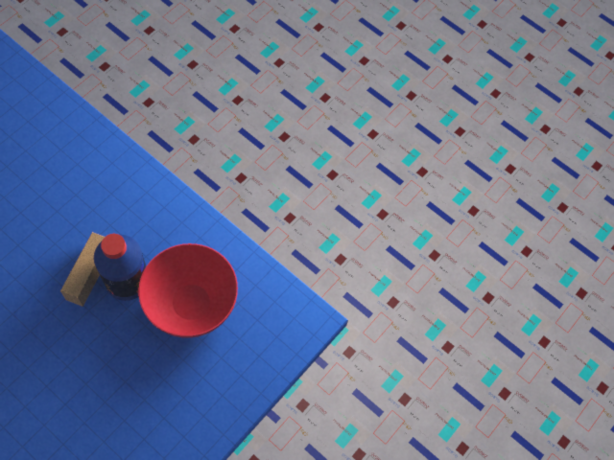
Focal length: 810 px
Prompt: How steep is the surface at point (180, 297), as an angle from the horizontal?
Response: 0°

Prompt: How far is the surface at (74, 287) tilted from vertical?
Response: 90°

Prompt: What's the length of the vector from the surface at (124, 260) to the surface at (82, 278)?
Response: 9.6 centimeters

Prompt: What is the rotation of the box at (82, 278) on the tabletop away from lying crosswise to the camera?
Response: 69°

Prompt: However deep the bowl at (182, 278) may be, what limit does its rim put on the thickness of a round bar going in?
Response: 12.9 centimeters

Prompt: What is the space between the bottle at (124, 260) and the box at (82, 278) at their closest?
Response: 0.7 centimeters

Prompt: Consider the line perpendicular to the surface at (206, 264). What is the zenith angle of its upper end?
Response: 51°

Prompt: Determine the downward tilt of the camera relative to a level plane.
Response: 66°

